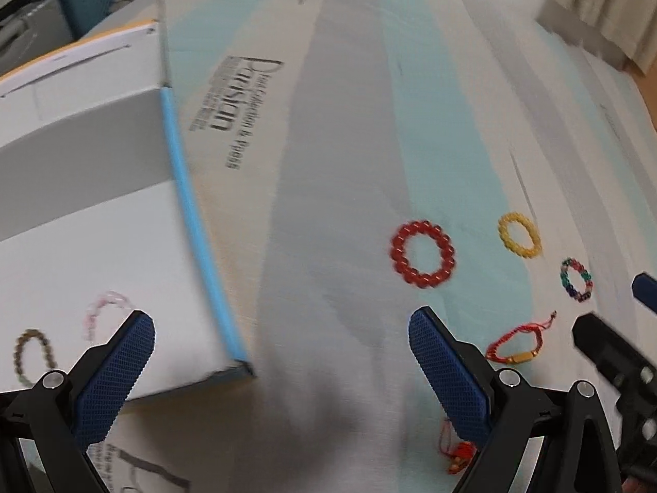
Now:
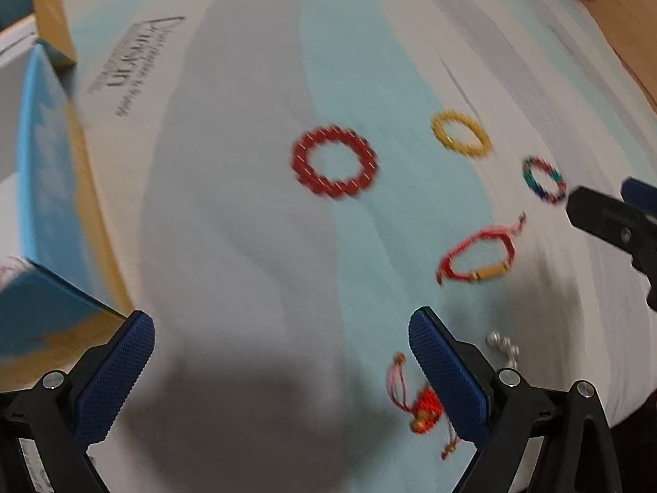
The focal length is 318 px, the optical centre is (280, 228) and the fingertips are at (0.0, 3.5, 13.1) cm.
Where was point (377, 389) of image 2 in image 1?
[428, 438]
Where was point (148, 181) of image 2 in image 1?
[267, 249]
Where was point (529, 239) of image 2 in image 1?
[555, 332]
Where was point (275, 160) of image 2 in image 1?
[376, 247]
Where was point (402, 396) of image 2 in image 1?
[446, 447]
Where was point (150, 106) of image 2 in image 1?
[260, 164]
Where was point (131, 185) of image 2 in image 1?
[250, 249]
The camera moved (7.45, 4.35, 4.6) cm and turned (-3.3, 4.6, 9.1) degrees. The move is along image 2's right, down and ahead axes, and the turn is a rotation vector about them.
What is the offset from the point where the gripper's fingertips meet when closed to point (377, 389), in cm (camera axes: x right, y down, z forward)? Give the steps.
In image 1: (428, 438)
Lens distortion: too large to triangulate
Depth by eye: about 18.1 cm
Right of the camera: about 6.3 cm
Down from the camera: about 10.5 cm
From the fingertips = (right, down, depth) - fingertips = (6.3, 10.5, 18.1) - (0.0, 3.5, 13.1) = (6.3, 7.0, 5.0) cm
Between the fingers? no
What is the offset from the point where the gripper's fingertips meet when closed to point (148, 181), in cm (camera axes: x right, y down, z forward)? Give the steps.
In image 1: (267, 249)
Lens distortion: too large to triangulate
Depth by eye: about 24.9 cm
Right of the camera: about -11.1 cm
Down from the camera: about -3.9 cm
From the fingertips = (right, down, depth) - fingertips = (-11.1, -3.9, 24.9) - (0.0, 3.5, 13.1) = (-11.1, -7.4, 11.8) cm
Between the fingers? no
